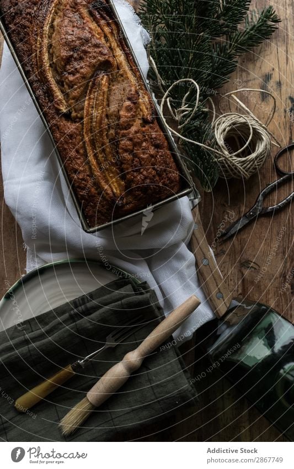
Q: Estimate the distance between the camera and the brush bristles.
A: 28.1 inches
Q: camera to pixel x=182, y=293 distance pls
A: 30.3 inches
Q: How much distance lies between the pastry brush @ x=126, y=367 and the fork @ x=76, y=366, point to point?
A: 2.2 inches
